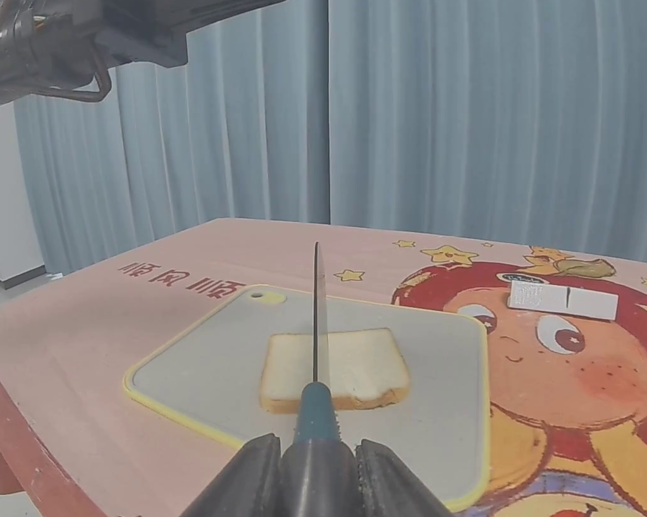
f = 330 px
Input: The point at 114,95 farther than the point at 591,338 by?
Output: 121.7 centimetres.
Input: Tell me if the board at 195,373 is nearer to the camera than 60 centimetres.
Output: Yep.
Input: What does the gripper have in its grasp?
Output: It is holding a knife by its teal handle.
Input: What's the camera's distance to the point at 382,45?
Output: 92.4 centimetres.
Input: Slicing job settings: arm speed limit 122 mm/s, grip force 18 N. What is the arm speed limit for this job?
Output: The arm speed limit is 122 mm/s.
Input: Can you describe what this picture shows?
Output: A robot gripper holds a knife over a slice of bread on a cutting board, on a table with a pink cartoon-printed cover in front of blue-grey curtains.
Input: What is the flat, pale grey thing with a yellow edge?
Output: It is a cutting board.
